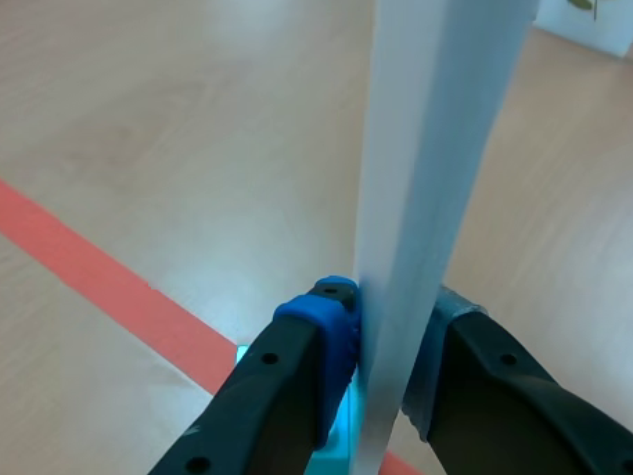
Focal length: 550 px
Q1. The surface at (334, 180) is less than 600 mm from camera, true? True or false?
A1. true

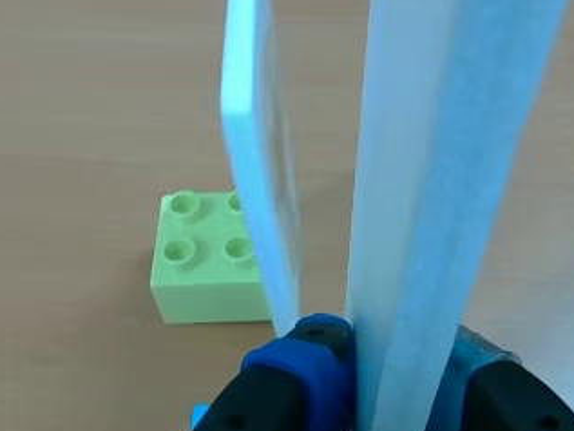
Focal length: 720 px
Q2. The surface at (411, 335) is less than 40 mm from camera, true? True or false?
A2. false

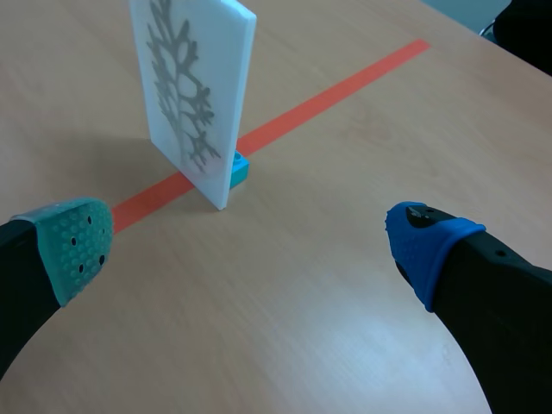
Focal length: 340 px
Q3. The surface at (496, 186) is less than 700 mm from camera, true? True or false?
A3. true

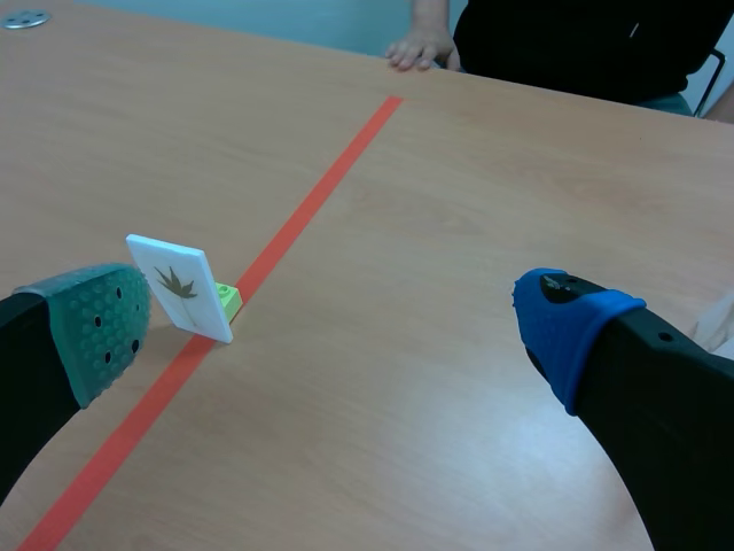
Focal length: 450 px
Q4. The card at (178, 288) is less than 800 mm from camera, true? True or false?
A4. true

